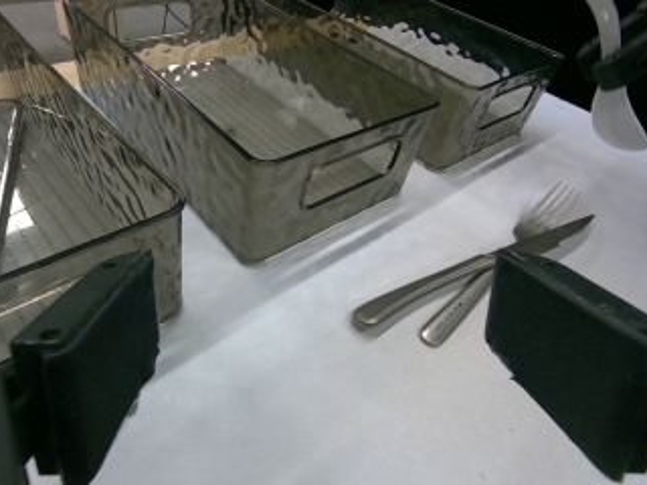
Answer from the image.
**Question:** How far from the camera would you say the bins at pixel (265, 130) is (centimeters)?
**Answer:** 37.1 centimeters.

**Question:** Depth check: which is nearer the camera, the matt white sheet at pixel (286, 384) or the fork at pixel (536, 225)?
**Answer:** the matt white sheet

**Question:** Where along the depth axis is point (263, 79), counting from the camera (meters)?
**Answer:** Its depth is about 0.416 meters.

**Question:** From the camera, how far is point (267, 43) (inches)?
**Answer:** It's about 15.6 inches away.

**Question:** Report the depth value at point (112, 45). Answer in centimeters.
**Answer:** Looks like 27.8 centimeters.

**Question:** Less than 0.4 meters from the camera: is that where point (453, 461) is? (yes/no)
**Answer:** yes

